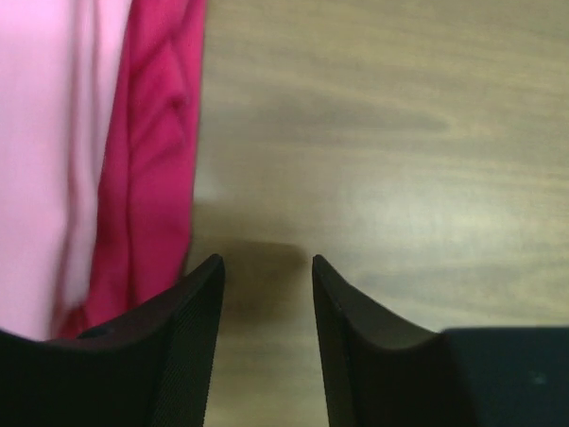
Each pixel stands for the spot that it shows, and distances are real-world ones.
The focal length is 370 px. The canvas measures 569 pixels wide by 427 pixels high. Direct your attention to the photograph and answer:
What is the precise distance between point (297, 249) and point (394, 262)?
0.044 m

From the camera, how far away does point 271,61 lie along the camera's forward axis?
0.147 metres

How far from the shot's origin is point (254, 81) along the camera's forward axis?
0.482ft

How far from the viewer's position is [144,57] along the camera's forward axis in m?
0.132

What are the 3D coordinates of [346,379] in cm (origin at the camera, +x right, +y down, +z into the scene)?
(1.1, 2.9, 6.3)

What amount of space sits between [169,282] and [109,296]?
2.3cm

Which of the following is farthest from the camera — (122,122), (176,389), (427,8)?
(427,8)

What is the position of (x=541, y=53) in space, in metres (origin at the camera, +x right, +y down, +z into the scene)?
(0.112, -0.070, 0.161)

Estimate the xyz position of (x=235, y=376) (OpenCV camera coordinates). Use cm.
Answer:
(-2.1, 7.0, 15.8)

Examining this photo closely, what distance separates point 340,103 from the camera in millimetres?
152

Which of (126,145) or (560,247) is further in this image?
(560,247)

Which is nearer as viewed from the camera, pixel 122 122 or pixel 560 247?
pixel 122 122

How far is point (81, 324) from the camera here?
0.451 feet

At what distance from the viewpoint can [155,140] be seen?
136 millimetres

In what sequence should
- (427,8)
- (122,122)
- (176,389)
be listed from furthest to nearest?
(427,8) > (122,122) > (176,389)

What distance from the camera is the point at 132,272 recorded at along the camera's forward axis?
142 millimetres

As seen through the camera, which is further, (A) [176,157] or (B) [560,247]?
(B) [560,247]

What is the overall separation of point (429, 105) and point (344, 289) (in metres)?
0.097

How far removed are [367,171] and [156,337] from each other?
11.3cm

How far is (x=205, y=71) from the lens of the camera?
0.474 ft

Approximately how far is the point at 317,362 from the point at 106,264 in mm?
97

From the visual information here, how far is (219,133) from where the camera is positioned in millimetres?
147

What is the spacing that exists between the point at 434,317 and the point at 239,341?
0.289ft
